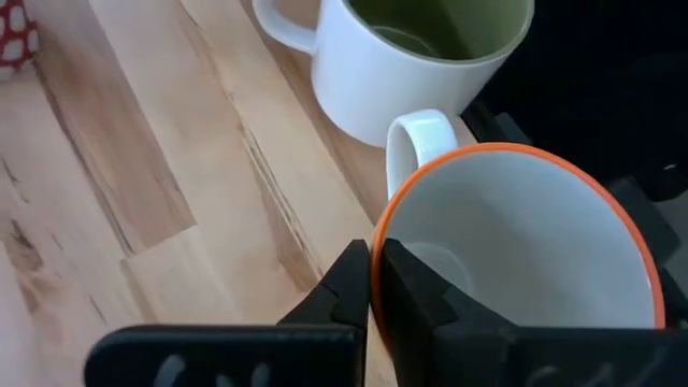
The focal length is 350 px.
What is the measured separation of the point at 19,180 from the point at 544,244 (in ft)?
0.843

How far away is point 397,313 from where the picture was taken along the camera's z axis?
81 mm

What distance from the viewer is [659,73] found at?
1.559ft

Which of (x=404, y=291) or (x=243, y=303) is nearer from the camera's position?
(x=404, y=291)

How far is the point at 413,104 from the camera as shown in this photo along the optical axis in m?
0.172

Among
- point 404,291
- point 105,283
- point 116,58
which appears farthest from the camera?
point 116,58

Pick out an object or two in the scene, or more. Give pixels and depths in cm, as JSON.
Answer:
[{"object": "handle", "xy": [414, 140], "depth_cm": 11.8}]

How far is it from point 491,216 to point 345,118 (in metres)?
0.106

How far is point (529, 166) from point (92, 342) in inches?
8.30

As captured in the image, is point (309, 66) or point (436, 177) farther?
point (309, 66)

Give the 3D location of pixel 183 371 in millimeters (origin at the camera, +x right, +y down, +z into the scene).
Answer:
(-16, 18, 35)

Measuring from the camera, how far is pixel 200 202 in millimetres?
199

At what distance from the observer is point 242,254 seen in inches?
7.66

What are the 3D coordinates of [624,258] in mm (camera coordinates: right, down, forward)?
(83, 18, 103)

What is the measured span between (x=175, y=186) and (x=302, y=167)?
0.074 m

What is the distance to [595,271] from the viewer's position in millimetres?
110

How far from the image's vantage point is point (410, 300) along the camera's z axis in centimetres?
7.2

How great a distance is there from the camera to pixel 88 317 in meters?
0.174
